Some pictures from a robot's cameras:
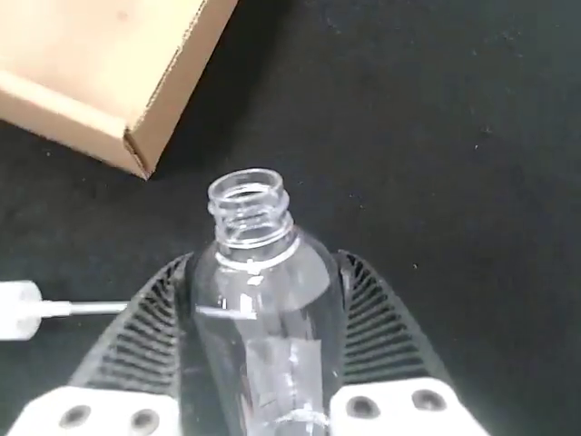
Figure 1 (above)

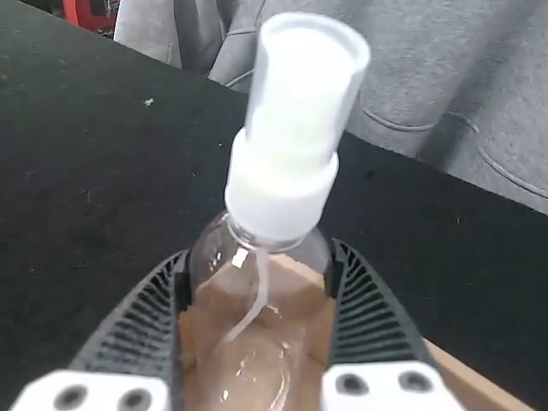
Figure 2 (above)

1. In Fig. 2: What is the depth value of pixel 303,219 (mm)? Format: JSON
{"result_mm": 93}
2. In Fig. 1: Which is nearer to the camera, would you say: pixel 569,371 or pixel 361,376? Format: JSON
{"result": "pixel 361,376"}
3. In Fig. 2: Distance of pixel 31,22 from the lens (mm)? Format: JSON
{"result_mm": 420}
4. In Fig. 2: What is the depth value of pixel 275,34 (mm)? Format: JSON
{"result_mm": 69}
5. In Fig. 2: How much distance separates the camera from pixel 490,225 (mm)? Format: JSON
{"result_mm": 253}
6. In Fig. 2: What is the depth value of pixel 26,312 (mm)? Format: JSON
{"result_mm": 197}
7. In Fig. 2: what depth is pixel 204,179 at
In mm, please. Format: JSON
{"result_mm": 275}
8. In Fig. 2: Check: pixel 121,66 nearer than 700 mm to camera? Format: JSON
{"result": true}
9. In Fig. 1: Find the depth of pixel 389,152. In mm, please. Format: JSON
{"result_mm": 223}
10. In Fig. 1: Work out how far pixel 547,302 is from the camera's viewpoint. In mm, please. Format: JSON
{"result_mm": 214}
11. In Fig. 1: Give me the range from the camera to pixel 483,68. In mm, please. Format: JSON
{"result_mm": 242}
